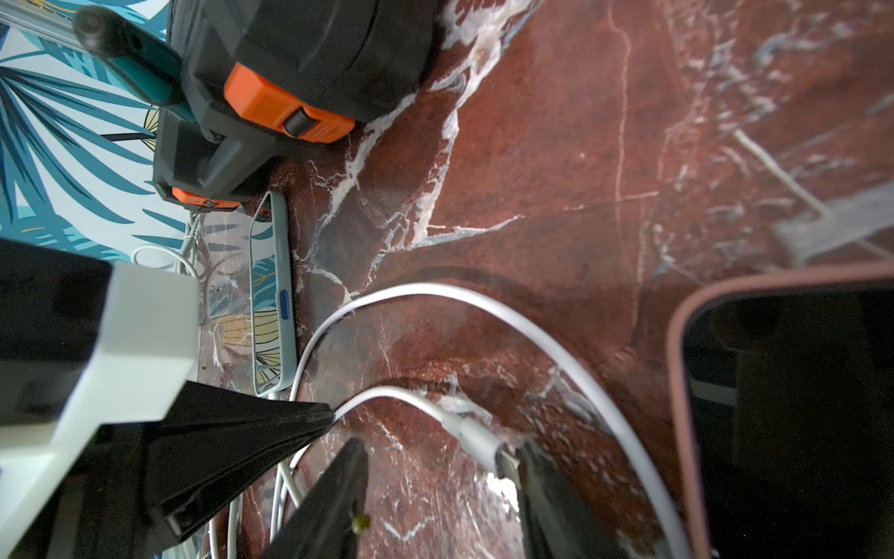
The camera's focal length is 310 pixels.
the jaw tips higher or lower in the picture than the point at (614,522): higher
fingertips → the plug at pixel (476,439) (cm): 1.6
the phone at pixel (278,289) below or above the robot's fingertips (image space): above
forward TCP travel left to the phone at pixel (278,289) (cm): 13.9
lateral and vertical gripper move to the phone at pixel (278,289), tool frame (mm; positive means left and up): +121, -25
